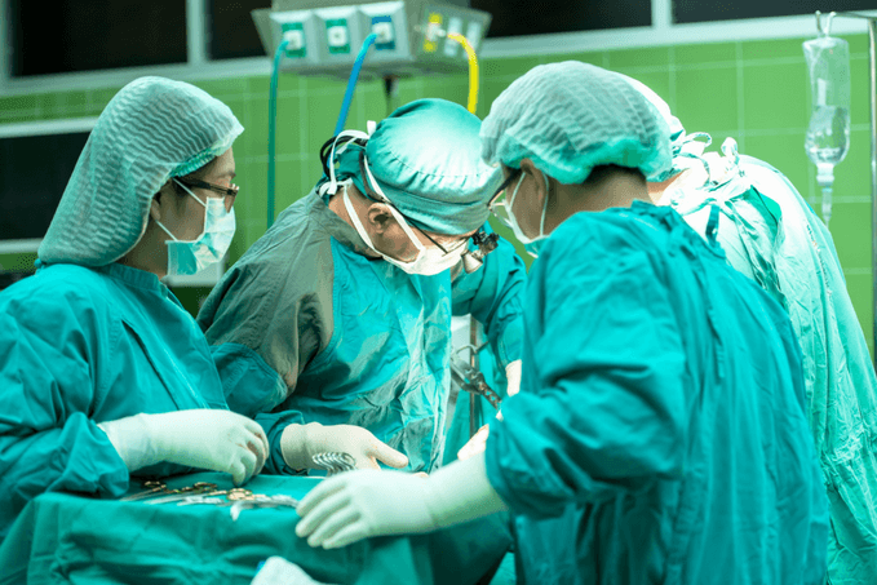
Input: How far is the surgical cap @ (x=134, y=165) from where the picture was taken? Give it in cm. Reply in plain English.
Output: From where the picture was taken, the surgical cap @ (x=134, y=165) is about 190.5 centimeters away.
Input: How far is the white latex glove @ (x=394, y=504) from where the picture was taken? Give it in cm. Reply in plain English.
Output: From where the picture was taken, the white latex glove @ (x=394, y=504) is about 159.6 centimeters away.
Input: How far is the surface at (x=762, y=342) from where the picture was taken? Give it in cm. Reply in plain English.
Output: From where the picture was taken, the surface at (x=762, y=342) is about 166.9 centimeters away.
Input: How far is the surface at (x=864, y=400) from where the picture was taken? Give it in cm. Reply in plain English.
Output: From where the picture was taken, the surface at (x=864, y=400) is about 239.2 centimeters away.
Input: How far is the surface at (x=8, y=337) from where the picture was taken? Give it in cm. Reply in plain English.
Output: From where the picture was taken, the surface at (x=8, y=337) is about 173.8 centimeters away.
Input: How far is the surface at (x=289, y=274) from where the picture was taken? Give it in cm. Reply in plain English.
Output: From where the picture was taken, the surface at (x=289, y=274) is about 223.3 centimeters away.
